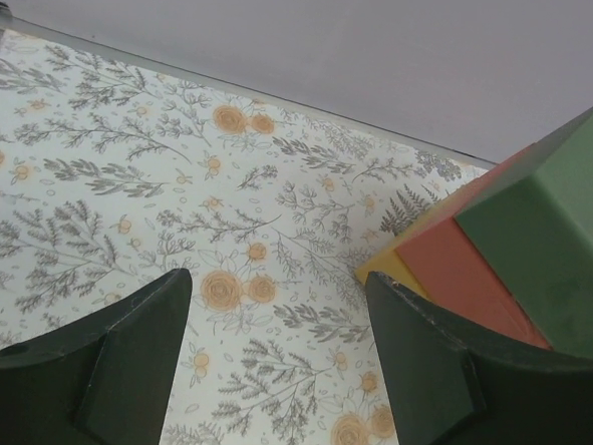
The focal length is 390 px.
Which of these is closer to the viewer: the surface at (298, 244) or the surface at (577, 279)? The surface at (577, 279).
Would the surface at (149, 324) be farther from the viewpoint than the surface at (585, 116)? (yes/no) No.
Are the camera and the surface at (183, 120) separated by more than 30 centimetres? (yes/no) Yes.
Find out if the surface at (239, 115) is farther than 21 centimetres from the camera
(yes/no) Yes.
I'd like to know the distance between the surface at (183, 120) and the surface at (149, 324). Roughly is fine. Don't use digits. Thirty-six centimetres.
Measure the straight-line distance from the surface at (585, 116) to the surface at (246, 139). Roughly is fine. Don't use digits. Thirty-two centimetres.
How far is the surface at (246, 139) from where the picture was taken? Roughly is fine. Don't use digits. Forty-five centimetres.
